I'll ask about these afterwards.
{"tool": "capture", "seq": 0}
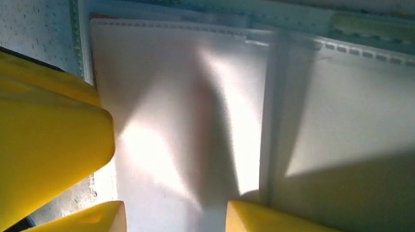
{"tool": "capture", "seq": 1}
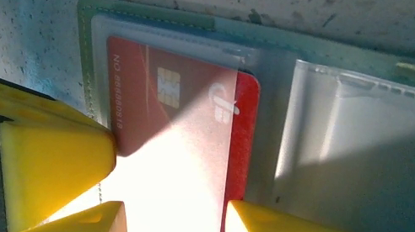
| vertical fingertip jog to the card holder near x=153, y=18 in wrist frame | up: 5 centimeters |
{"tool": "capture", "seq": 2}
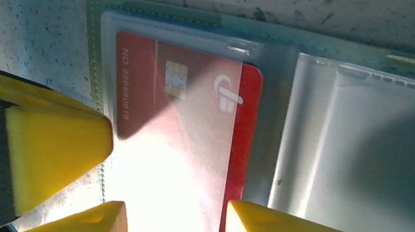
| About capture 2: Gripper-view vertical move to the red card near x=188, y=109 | up |
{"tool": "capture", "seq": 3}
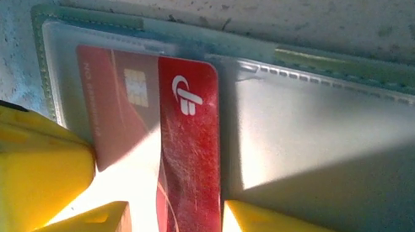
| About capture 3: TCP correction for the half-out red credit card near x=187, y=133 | right: 0 centimeters and up: 2 centimeters |
